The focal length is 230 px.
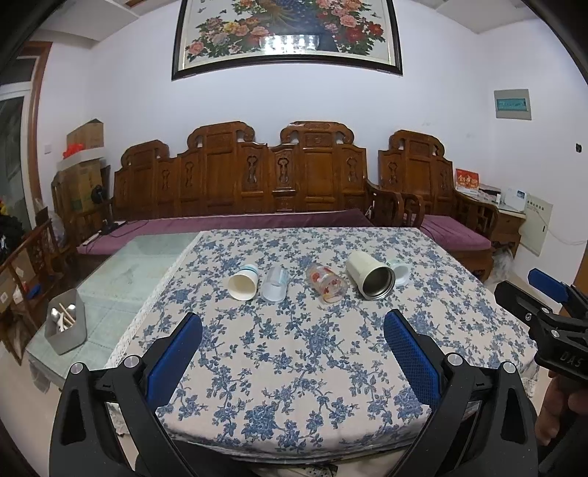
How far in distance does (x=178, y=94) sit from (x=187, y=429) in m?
1.984

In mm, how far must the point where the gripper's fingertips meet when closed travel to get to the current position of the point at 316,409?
254

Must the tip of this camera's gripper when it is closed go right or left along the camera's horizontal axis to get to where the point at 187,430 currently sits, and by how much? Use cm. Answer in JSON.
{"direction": "left", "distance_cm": 15.6}

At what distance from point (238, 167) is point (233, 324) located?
132.1cm

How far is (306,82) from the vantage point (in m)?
1.313

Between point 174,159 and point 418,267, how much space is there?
173.9 centimetres

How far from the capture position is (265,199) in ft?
5.069

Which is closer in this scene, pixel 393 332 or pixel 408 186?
pixel 393 332

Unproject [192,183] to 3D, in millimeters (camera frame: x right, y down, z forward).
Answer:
(-762, -493, 1522)

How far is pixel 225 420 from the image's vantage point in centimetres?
25.3

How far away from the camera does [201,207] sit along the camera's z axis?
1.555m

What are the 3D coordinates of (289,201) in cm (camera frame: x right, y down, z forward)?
(-3.0, -33.3, 155.0)

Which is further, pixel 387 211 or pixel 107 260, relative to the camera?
pixel 387 211

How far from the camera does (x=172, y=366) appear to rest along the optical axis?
0.076m

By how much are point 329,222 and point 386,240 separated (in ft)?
1.780

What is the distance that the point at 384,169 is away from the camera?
151.4 centimetres

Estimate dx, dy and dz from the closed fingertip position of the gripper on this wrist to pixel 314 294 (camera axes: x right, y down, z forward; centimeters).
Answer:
(5.1, 7.6, 41.0)

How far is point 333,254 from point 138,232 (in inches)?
51.54

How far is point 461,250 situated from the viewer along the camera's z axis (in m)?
1.039

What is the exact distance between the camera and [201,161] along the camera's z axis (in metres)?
1.489

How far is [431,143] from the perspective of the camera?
4.667ft

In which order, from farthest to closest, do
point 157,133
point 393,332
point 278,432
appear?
point 157,133 → point 278,432 → point 393,332

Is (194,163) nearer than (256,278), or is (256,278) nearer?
(256,278)

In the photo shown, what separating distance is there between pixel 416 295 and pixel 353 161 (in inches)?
48.80

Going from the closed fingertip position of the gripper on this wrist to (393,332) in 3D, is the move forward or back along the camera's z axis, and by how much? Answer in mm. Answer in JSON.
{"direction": "back", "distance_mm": 31}

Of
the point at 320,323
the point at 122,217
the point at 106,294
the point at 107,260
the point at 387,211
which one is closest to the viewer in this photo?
the point at 320,323

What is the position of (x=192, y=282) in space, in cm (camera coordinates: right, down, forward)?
(-28.4, 9.4, 58.4)
